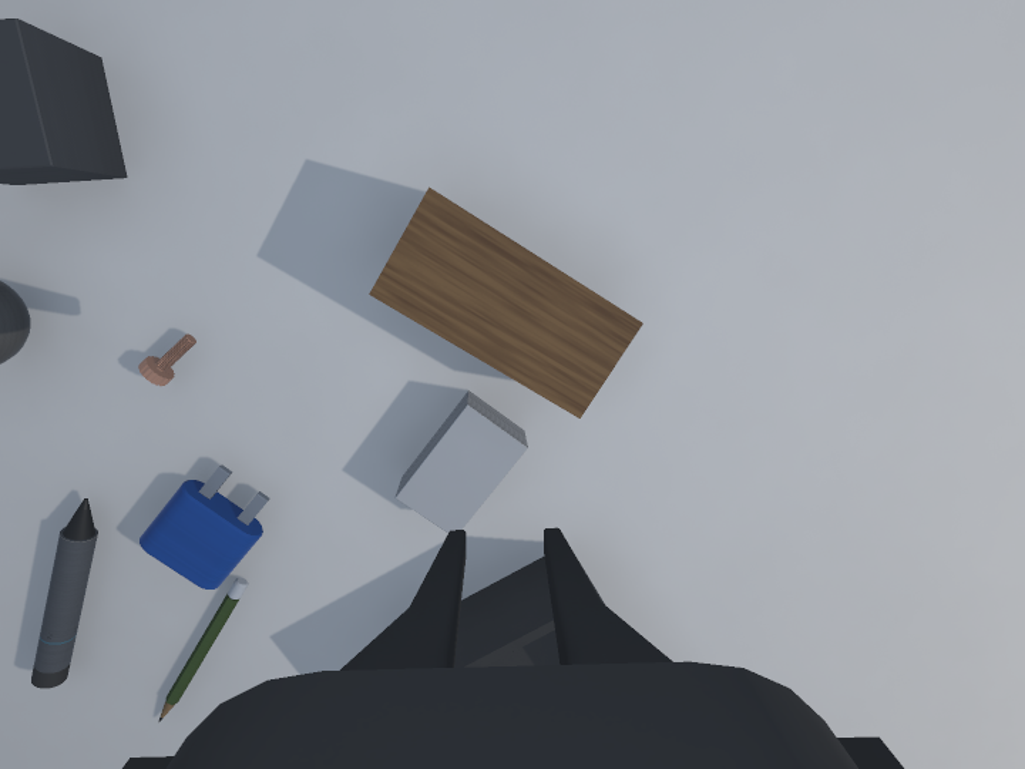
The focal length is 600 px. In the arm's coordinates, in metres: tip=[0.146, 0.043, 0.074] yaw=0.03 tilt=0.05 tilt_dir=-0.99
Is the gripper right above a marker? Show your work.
Marker: at (64, 598)
Going straight down, the gripper lands at: (493, 382)
Offset right in the image ≈ -0.215 m
Offset up in the image ≈ -0.100 m
Image right, in the arm's axes = (cos(yaw), sin(yaw)) = (cos(0.03), sin(0.03)) = (1.000, 0.030)
Image up, in the arm's axes = (-sin(yaw), cos(yaw)) = (-0.030, 1.000)
Move = offset right × image right + offset up × image up = -0.215 × (1.000, 0.030) + (-0.100) × (-0.030, 1.000) = (-0.212, -0.106) m
Target = tip + move = (0.146, 0.043) + (-0.212, -0.106) = (-0.066, -0.063) m
Distance to move = √((-0.212)² + (-0.106)²) = 0.237 m
Lined up (within 0.02 m)? 0.237 ≥ 0.02, so no
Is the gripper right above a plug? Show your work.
Plug: at (204, 531)
Going straight down, the gripper lands at: (493, 382)
Offset right in the image ≈ -0.141 m
Offset up in the image ≈ -0.066 m
Image right, in the arm's axes = (cos(yaw), sin(yaw)) = (cos(0.03), sin(0.03)) = (1.000, 0.030)
Image up, in the arm's axes = (-sin(yaw), cos(yaw)) = (-0.030, 1.000)
Move = offset right × image right + offset up × image up = -0.141 × (1.000, 0.030) + (-0.066) × (-0.030, 1.000) = (-0.139, -0.070) m
Target = tip + move = (0.146, 0.043) + (-0.139, -0.070) = (0.007, -0.027) m
Distance to move = √((-0.139)² + (-0.070)²) = 0.156 m
Lined up (within 0.02 m)? 0.156 ≥ 0.02, so no
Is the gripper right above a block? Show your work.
Block: at (461, 464)
Going straight down, the gripper lands at: (493, 382)
Offset right in the image ≈ -0.016 m
Offset up in the image ≈ -0.033 m
Image right, in the arm's axes = (cos(yaw), sin(yaw)) = (cos(0.03), sin(0.03)) = (1.000, 0.030)
Image up, in the arm's axes = (-sin(yaw), cos(yaw)) = (-0.030, 1.000)
Move = offset right × image right + offset up × image up = -0.016 × (1.000, 0.030) + (-0.033) × (-0.030, 1.000) = (-0.015, -0.033) m
Target = tip + move = (0.146, 0.043) + (-0.015, -0.033) = (0.131, 0.010) m
Distance to move = √((-0.015)² + (-0.033)²) = 0.036 m
Lined up (within 0.02 m)? 0.036 ≥ 0.02, so no
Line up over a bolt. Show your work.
Bolt: at (164, 365)
Going straight down, the gripper lands at: (493, 382)
Offset right in the image ≈ -0.152 m
Offset up in the image ≈ 0.016 m
Image right, in the arm's axes = (cos(yaw), sin(yaw)) = (cos(0.03), sin(0.03)) = (1.000, 0.030)
Image up, in the arm's axes = (-sin(yaw), cos(yaw)) = (-0.030, 1.000)
Move = offset right × image right + offset up × image up = -0.152 × (1.000, 0.030) + 0.016 × (-0.030, 1.000) = (-0.152, 0.011) m
Target = tip + move = (0.146, 0.043) + (-0.152, 0.011) = (-0.006, 0.054) m
Distance to move = √((-0.152)² + 0.011²) = 0.152 m
Already lined up (within 0.02 m)? 0.152 ≥ 0.02, so no
